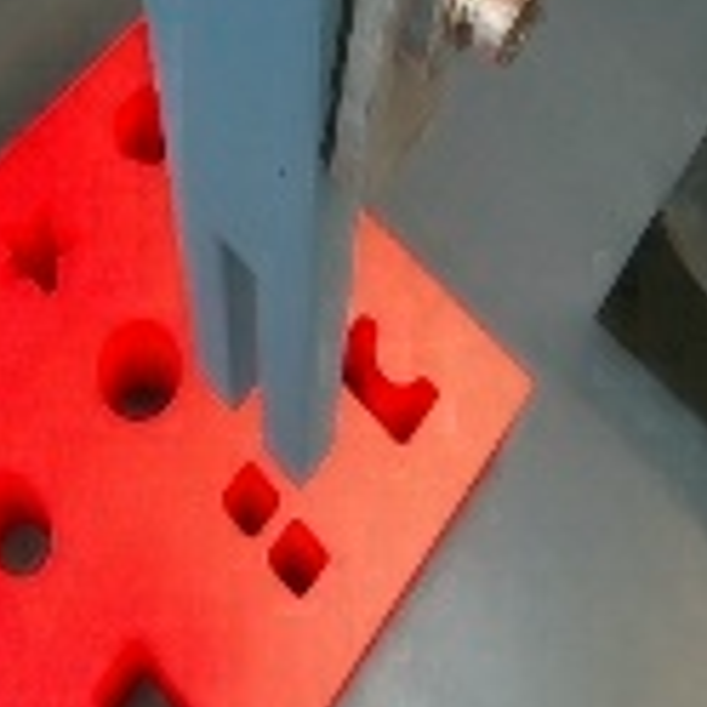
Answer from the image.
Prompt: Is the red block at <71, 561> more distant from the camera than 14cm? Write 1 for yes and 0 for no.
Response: 1

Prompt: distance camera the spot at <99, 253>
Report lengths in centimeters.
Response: Close to 38.0cm.

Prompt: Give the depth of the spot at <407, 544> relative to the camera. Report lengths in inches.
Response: The depth is 14.1in.

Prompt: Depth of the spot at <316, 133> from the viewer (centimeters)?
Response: I'd say 13.6cm.

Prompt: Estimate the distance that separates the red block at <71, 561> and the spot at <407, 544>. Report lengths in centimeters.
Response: approx 12.8cm

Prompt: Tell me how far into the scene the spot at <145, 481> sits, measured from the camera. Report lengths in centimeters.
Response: Roughly 35.0cm.

